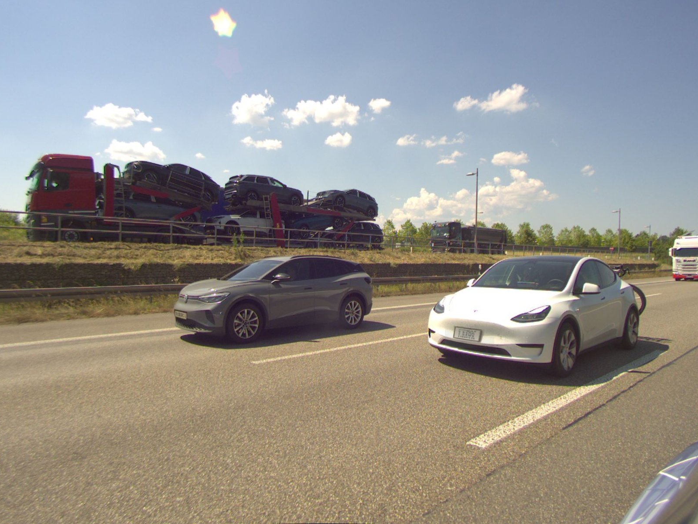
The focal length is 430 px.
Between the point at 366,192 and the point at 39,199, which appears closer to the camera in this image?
the point at 39,199

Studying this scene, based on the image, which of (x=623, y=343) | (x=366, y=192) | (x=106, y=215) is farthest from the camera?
(x=366, y=192)

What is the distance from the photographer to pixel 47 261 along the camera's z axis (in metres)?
13.2

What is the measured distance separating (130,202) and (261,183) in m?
6.90

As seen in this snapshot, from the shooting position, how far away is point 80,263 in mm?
13781

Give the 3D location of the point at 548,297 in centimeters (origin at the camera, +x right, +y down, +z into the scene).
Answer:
(270, 46, 605)

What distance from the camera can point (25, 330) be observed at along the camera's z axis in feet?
28.6

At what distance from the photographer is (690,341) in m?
8.38

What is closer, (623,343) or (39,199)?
(623,343)

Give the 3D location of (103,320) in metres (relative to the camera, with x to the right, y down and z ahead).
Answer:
(-5.98, 1.37, 10.23)

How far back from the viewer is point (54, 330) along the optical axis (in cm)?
873

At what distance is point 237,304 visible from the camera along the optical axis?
7.77 meters

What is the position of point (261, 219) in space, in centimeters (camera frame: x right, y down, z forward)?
(-481, -223, 2332)

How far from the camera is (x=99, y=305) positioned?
37.8 ft

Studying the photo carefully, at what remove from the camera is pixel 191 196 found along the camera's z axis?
2044 centimetres

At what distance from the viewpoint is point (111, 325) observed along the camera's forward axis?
9530mm

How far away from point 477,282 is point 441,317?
144 centimetres

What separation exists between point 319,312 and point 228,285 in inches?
78.2

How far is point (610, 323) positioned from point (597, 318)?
720 millimetres

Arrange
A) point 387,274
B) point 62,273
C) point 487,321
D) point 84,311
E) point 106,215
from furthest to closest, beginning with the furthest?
point 387,274 > point 106,215 > point 62,273 > point 84,311 > point 487,321

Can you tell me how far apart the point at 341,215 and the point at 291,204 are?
3762 millimetres

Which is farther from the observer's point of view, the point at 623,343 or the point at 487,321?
the point at 623,343

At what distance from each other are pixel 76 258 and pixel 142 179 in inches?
246
